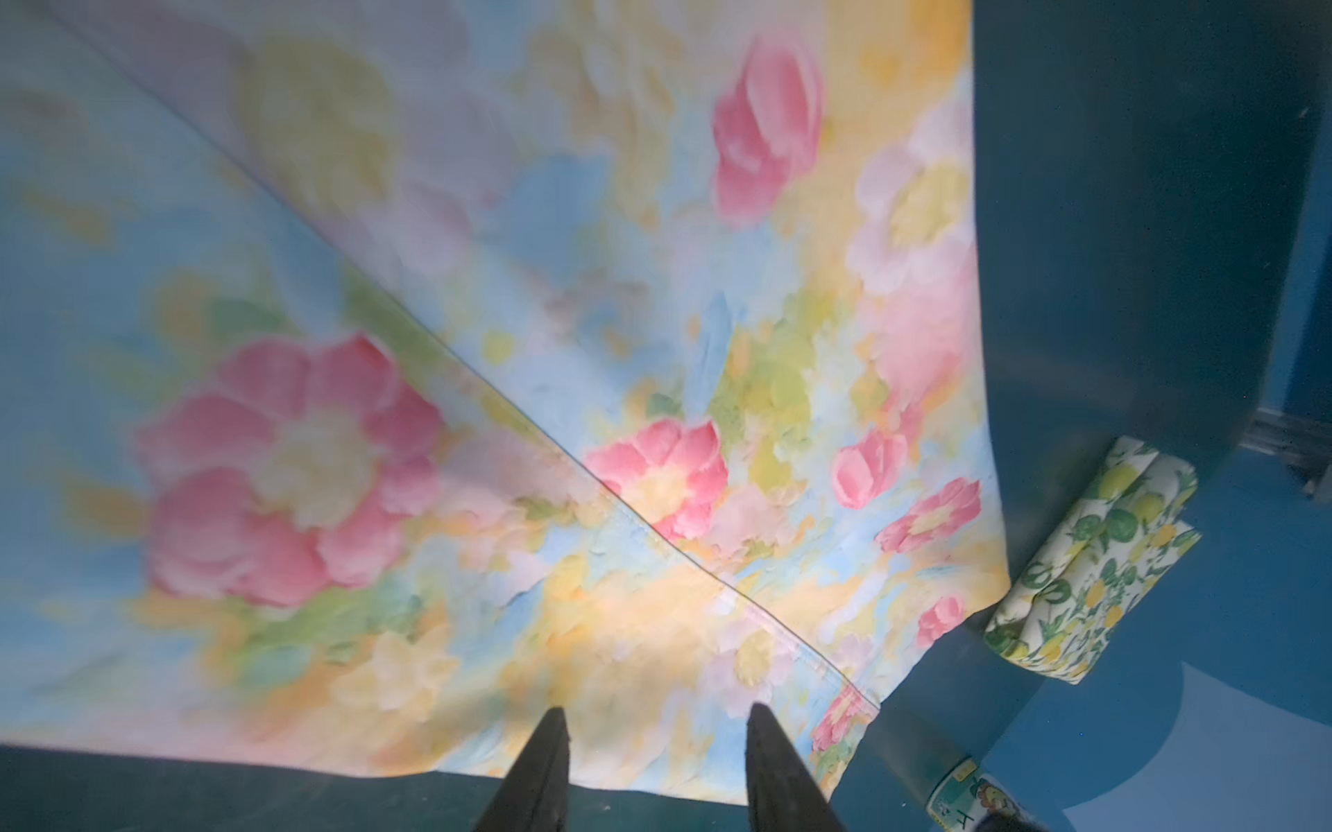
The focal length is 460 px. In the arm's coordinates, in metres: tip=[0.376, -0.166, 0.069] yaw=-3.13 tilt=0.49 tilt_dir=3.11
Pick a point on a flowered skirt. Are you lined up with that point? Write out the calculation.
Flowered skirt: pixel (505, 361)
Where the gripper would land: (571, 559)
Gap right in the picture ≈ -0.009 m
Gap up in the picture ≈ 0.056 m
Picture right, in the arm's axes = (cos(yaw), sin(yaw)) = (cos(-3.13), sin(-3.13)) = (-1.000, -0.012)
Picture up, in the arm's axes = (-sin(yaw), cos(yaw)) = (0.012, -1.000)
Move = gap right × picture right + gap up × picture up = -0.009 × (-1.000, -0.012) + 0.056 × (0.012, -1.000) = (0.010, -0.056) m
New position = tip + move = (0.376, -0.166) + (0.010, -0.056) = (0.386, -0.222) m
Length of the move = √(0.010² + (-0.056)²) = 0.057 m
Lined up (within 0.02 m)? 0.057 ≥ 0.02, so no
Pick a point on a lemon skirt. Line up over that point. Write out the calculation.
Lemon skirt: pixel (1095, 569)
Where the gripper would land: (571, 559)
Gap right in the picture ≈ 0.367 m
Gap up in the picture ≈ -0.137 m
Picture right, in the arm's axes = (cos(yaw), sin(yaw)) = (cos(-3.13), sin(-3.13)) = (-1.000, -0.012)
Picture up, in the arm's axes = (-sin(yaw), cos(yaw)) = (0.012, -1.000)
Move = gap right × picture right + gap up × picture up = 0.367 × (-1.000, -0.012) + (-0.137) × (0.012, -1.000) = (-0.369, 0.133) m
New position = tip + move = (0.376, -0.166) + (-0.369, 0.133) = (0.007, -0.033) m
Length of the move = √((-0.369)² + 0.133²) = 0.392 m
Lined up before moving (within 0.02 m)? 0.392 ≥ 0.02, so no
